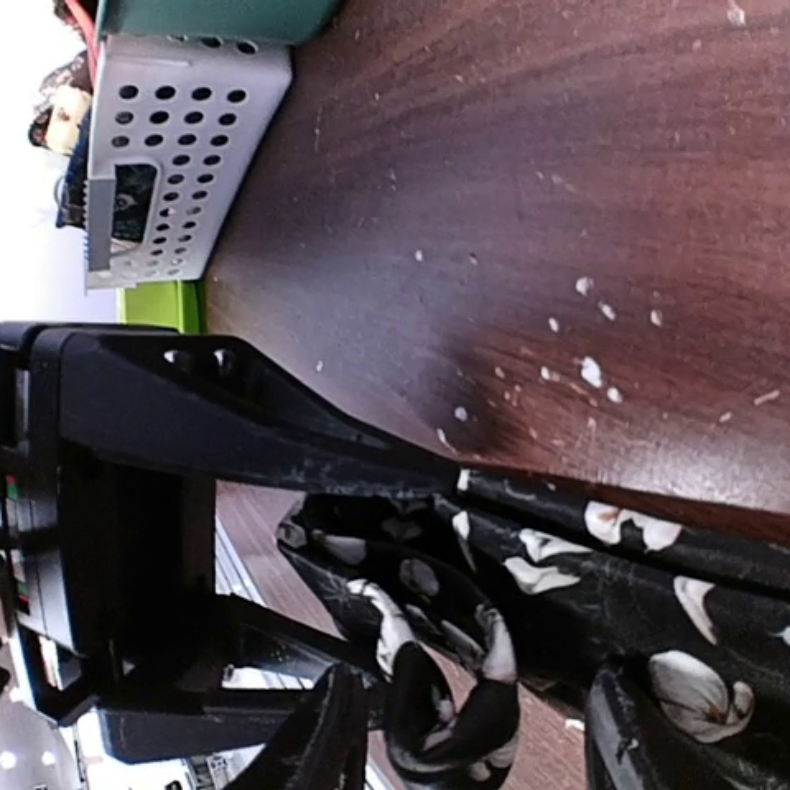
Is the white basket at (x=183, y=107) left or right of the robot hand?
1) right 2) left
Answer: 2)
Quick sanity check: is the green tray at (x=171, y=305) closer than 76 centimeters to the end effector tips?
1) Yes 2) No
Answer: 1)
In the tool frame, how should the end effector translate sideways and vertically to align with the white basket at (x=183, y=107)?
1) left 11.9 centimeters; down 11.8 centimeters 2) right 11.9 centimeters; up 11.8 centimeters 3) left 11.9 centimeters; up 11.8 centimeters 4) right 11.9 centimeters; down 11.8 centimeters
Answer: 3)
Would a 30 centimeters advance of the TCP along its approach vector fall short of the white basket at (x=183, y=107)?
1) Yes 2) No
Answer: 2)
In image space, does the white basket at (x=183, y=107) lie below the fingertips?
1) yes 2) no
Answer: 2)
